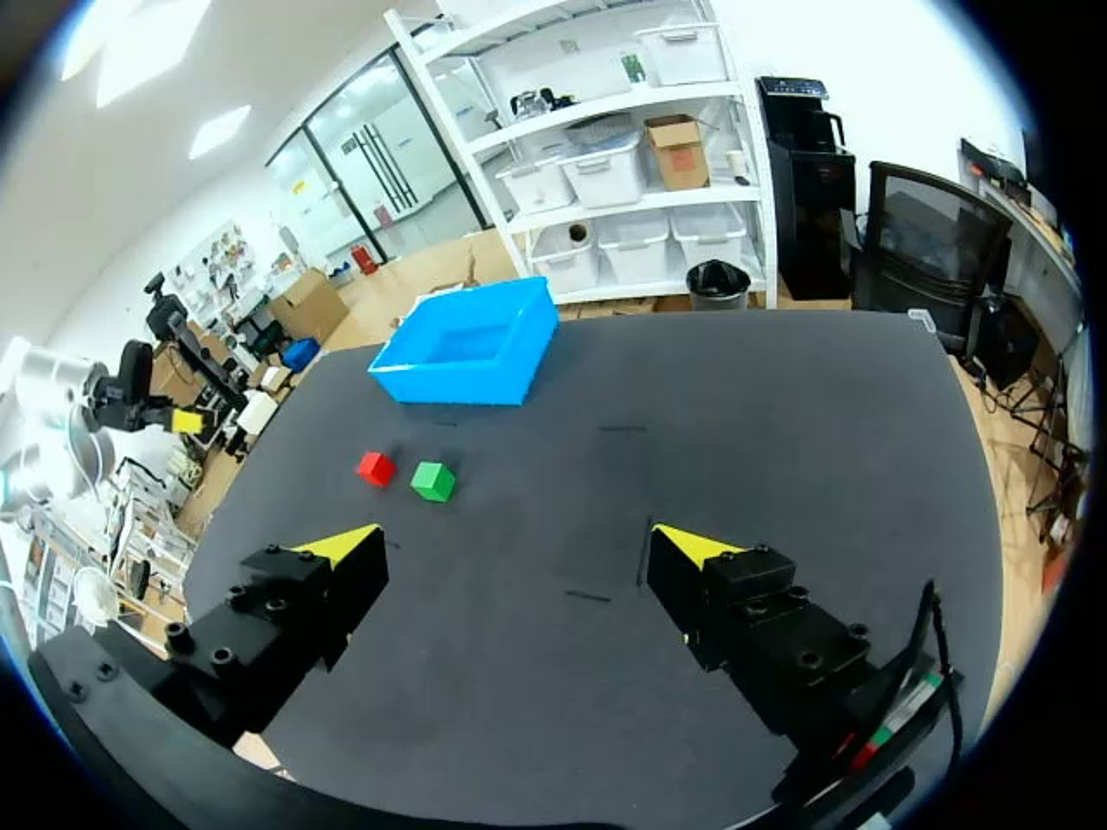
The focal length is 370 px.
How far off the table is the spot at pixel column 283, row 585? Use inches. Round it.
About 9 in
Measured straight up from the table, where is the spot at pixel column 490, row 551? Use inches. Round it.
About 0 in
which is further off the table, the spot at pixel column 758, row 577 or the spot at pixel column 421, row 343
The spot at pixel column 758, row 577
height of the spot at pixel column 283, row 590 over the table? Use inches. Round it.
About 9 in
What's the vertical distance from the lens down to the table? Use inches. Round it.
About 11 in
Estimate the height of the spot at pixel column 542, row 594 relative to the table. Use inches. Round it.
About 0 in
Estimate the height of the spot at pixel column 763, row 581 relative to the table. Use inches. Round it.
About 7 in
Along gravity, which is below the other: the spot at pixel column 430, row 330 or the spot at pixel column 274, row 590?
The spot at pixel column 430, row 330
